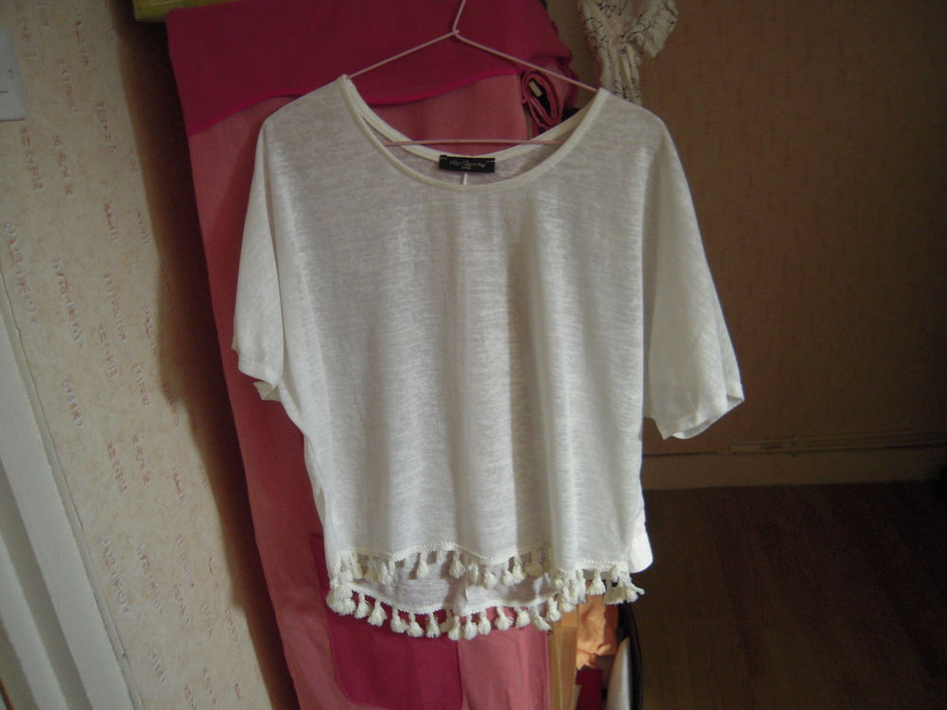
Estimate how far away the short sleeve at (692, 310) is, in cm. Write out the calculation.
Opposite edges: (671, 143), (669, 438)
Real span ≈ 34.8 cm
Apparent span = √((671 - 669)² + (438 - 143)²) = 295 px
Focal length ≈ 770 px
Distance = focal length · real span / apparent span = 770 · 34.8 / 295 = 90.8 cm
